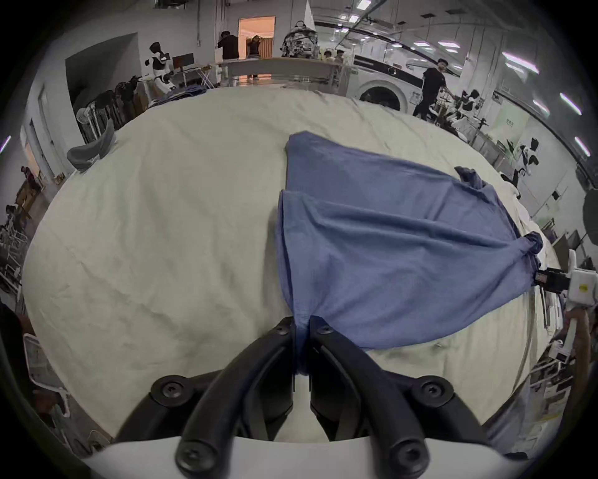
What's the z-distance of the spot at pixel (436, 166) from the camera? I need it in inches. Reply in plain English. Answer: In this image, the depth of the spot at pixel (436, 166) is roughly 13.3 in.
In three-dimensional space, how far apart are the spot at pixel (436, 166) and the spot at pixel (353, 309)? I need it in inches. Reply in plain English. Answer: Going straight from the spot at pixel (436, 166) to the spot at pixel (353, 309) covers 16.9 in.
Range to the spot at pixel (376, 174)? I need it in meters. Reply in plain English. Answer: From the lens, the spot at pixel (376, 174) is about 0.264 m away.
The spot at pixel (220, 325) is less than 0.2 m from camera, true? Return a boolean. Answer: True
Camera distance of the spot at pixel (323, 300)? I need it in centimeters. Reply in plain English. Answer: From the viewpoint of this photo, the spot at pixel (323, 300) is 14.9 cm away.
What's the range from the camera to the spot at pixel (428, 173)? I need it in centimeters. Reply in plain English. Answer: The spot at pixel (428, 173) appears at a camera distance of 29.6 cm.
